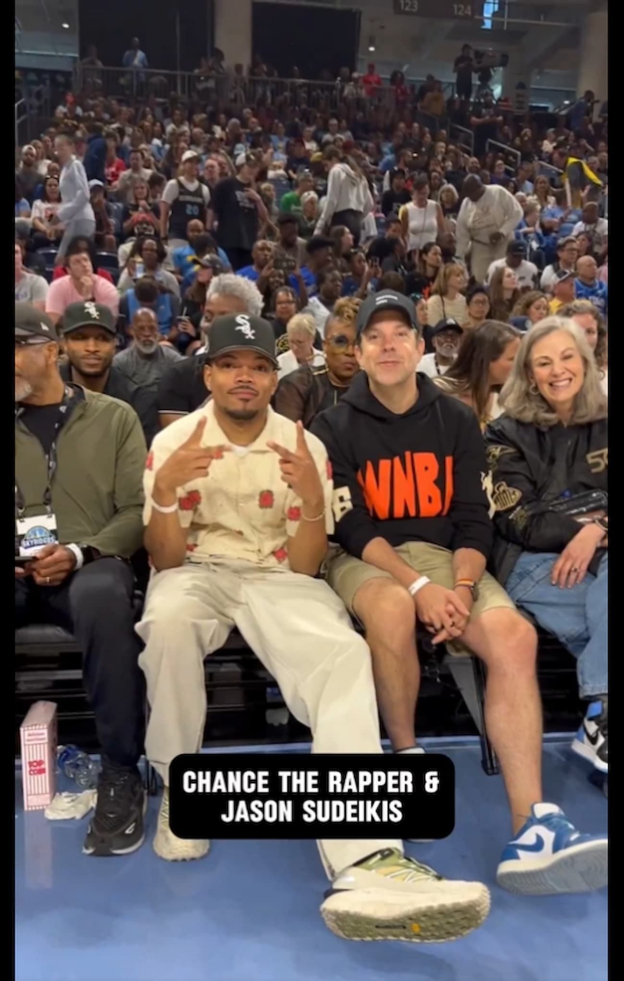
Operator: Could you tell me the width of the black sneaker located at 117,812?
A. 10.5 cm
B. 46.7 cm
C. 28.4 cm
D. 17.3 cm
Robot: A. 10.5 cm
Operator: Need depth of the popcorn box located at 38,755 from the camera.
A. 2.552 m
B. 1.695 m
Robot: A. 2.552 m
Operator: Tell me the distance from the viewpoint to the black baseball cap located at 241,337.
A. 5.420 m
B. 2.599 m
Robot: B. 2.599 m
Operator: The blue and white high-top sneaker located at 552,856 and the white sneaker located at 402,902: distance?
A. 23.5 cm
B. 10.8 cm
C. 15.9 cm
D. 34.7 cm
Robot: D. 34.7 cm
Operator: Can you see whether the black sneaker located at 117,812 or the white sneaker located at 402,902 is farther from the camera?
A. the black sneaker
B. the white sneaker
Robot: A. the black sneaker
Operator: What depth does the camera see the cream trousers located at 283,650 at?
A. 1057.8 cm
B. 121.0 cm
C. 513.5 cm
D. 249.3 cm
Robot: D. 249.3 cm
